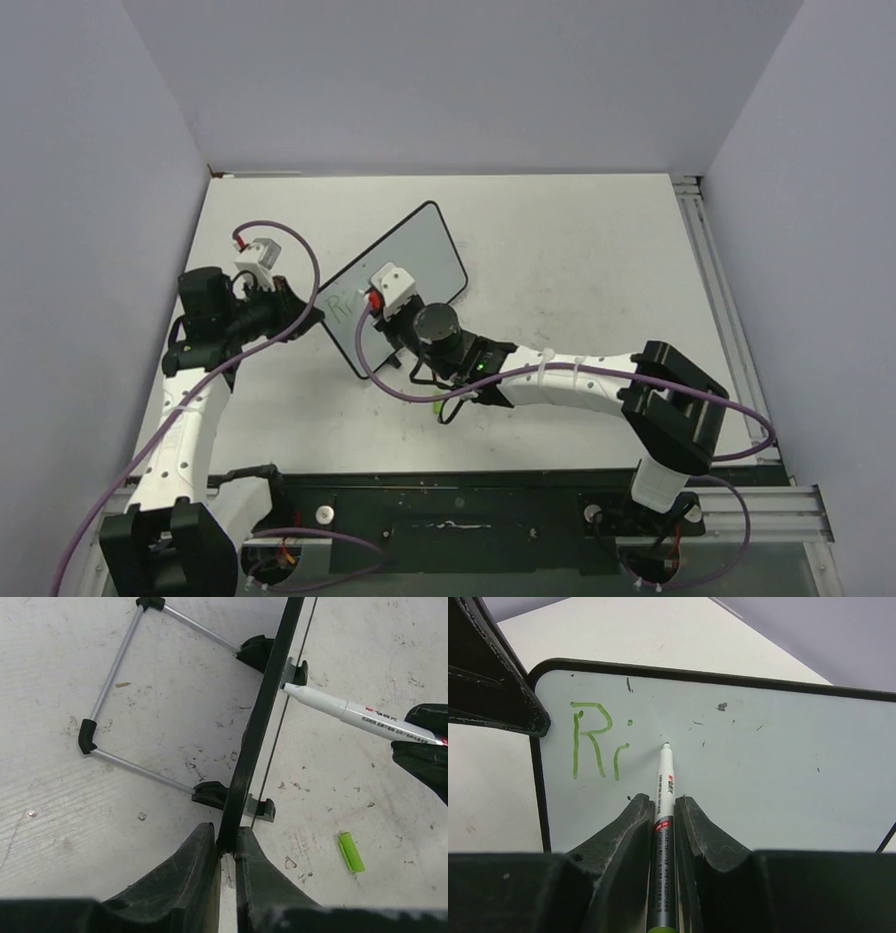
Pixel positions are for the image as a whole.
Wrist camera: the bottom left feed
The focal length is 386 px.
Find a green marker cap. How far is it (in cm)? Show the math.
Pixel: (349, 852)
Opposite edges: (342, 834), (357, 872)
Size in pixels = √((357 − 342)² + (872 − 834)²) = 41 px
Actual size ≈ 4.0 cm
Distance = focal length × actual size ÷ size in pixels = 386 × 4.0 ÷ 41 = 37.7 cm
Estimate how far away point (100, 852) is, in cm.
28.7
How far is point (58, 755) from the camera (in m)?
0.29
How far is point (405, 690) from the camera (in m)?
0.47
